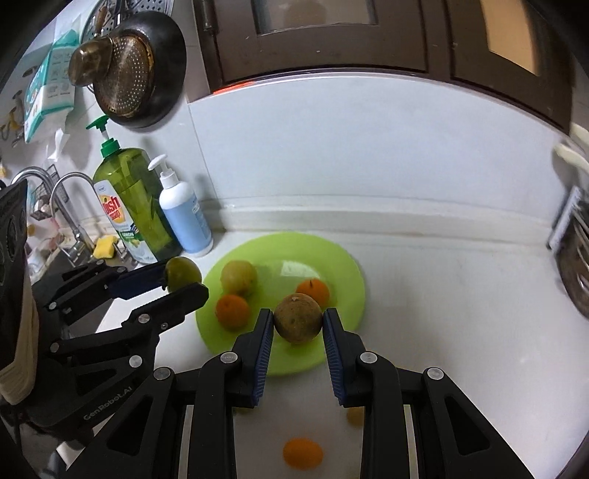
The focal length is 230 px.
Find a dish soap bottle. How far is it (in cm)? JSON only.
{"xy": [179, 202], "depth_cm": 30.0}
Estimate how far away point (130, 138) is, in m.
0.313
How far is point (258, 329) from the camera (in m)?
0.096
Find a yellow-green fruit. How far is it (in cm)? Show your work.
Pixel: (238, 275)
Edge pixels: (220, 274), (256, 281)
Apparent size = √((256 - 220)² + (281 - 274)²) = 37 px
True size ≈ 4.8 cm
Depth = focal length · true size / apparent size = 230 · 4.8 / 37 = 29.8 cm
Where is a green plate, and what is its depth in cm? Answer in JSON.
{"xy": [283, 258], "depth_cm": 33.9}
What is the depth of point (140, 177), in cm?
27.6
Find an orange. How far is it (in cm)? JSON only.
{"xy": [232, 310], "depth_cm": 24.6}
